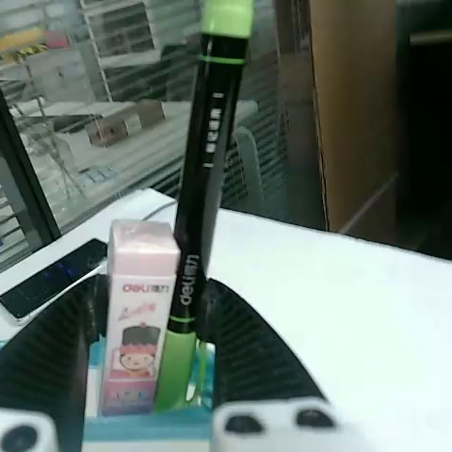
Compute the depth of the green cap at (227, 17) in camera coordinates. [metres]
The camera is 0.10m from the green cap at (227, 17).

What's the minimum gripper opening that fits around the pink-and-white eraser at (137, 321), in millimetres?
roughly 19mm

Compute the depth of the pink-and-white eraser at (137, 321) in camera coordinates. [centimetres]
I'd estimate 13cm.

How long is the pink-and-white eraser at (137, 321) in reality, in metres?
Around 0.07m, longest side.

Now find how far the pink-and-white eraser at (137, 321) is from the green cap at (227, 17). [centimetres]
My estimate is 9cm.

